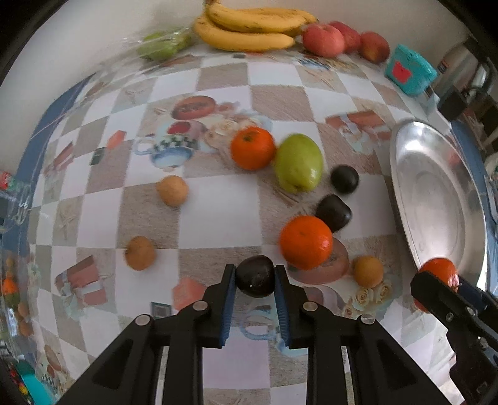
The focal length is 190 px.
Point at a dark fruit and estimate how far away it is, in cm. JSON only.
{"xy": [255, 276], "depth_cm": 11.2}
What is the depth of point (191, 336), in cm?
6.0
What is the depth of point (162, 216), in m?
0.15
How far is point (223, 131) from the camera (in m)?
0.17
